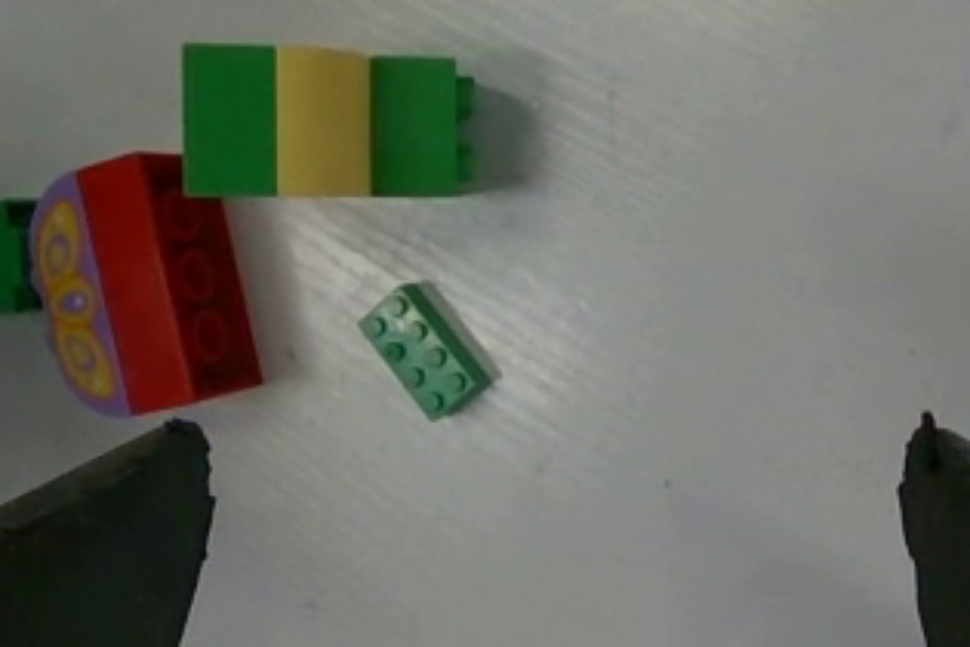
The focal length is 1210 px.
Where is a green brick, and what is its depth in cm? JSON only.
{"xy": [223, 78], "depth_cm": 25.0}
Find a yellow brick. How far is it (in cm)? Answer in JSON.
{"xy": [318, 84], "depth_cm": 25.6}
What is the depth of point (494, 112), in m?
0.300
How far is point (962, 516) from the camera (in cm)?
12.4
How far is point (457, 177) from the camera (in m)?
0.280
